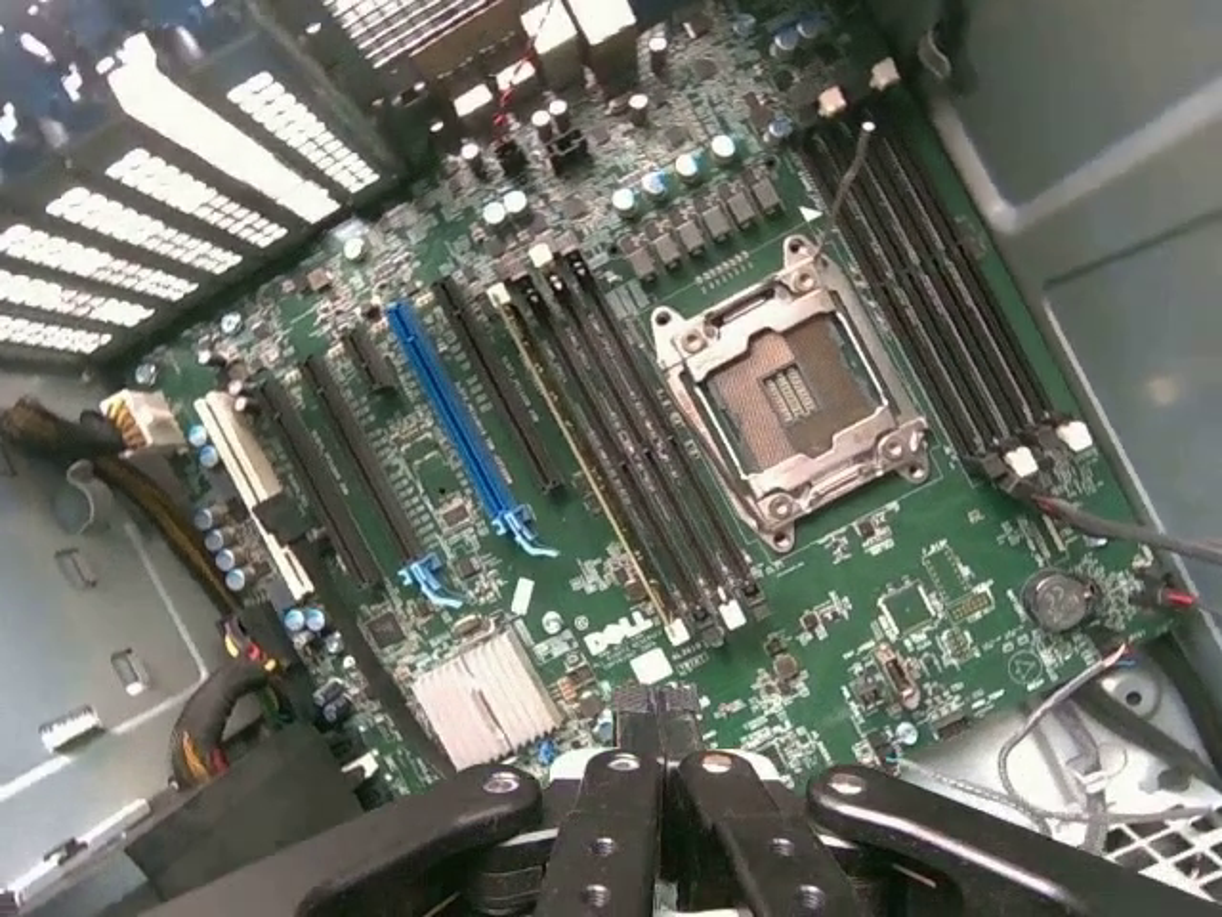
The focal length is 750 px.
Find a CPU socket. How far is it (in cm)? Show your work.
Position in the image: (783, 377)
Endpoints: (737, 293), (845, 493)
Size in pixels = sqrt((845 - 737)**2 + (493 - 293)**2) = 227 px
Real size ~ 8.4 cm
Distance from the camera = focal length * real size / size in pixels = 750 * 8.4 / 227 = 27.8 cm
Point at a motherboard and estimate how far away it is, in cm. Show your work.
Position in the image: (676, 390)
Endpoints: (294, 645), (1006, 271)
Size in pixels = sqrt((1006 - 294)**2 + (645 - 271)**2) = 804 px
Real size ~ 30.5 cm
Distance from the camera = focal length * real size / size in pixels = 750 * 30.5 / 804 = 28.5 cm
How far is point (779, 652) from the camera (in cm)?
28.7
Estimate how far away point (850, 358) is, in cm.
27.9
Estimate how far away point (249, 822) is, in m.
0.225
